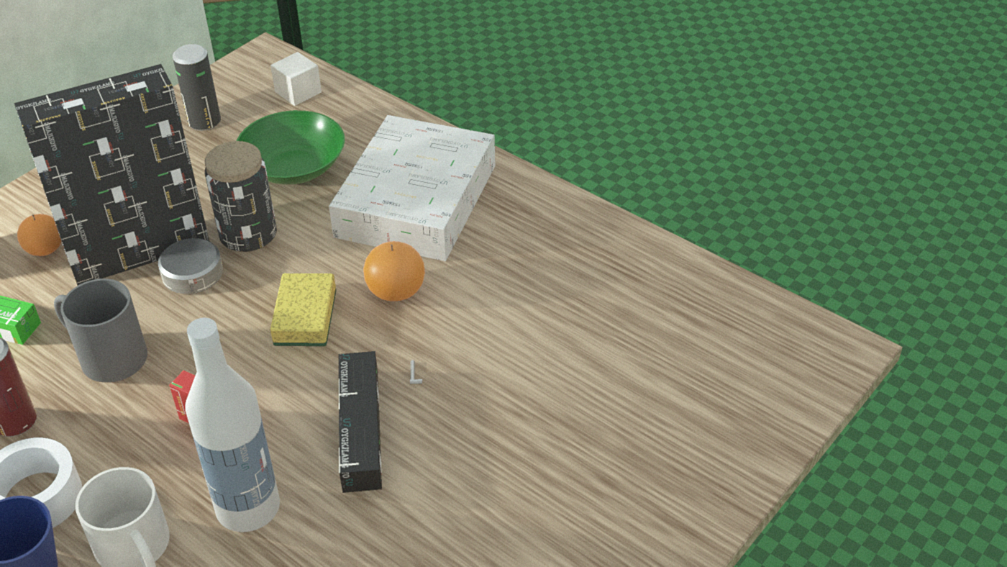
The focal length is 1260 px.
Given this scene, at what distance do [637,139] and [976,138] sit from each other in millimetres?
894

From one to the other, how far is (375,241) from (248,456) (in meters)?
0.50

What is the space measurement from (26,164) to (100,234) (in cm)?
54.1

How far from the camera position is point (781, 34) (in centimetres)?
371.0

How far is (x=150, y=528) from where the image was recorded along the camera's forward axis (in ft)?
4.62

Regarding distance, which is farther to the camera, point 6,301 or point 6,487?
point 6,301

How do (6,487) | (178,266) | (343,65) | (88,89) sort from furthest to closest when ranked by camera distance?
(343,65)
(178,266)
(88,89)
(6,487)

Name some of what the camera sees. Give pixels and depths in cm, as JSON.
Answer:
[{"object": "mug", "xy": [107, 340], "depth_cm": 159.0}, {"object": "box", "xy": [359, 422], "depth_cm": 153.3}]

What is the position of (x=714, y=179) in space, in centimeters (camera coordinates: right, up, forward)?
(54.0, 26.6, 323.4)

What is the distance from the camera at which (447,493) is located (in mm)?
1504

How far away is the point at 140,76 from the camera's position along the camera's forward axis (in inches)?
65.07

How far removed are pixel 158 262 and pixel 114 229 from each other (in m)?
0.07

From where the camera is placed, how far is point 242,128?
6.660ft

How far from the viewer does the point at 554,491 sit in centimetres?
150.4

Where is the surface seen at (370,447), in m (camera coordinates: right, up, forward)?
(-0.158, -0.196, 1.505)

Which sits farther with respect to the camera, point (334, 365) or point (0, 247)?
point (0, 247)

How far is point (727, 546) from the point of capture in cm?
144.5

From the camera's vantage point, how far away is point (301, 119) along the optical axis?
6.516 ft
